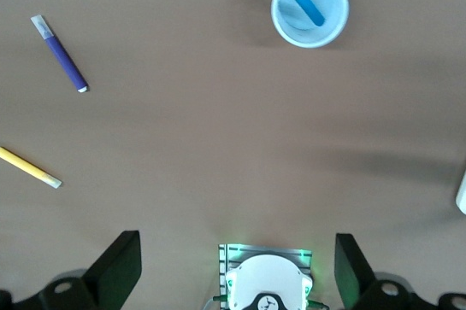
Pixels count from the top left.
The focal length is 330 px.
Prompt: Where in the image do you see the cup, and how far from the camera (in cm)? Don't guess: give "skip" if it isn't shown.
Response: (337,12), 42.7 centimeters

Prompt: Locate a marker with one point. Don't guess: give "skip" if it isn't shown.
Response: (308,4)

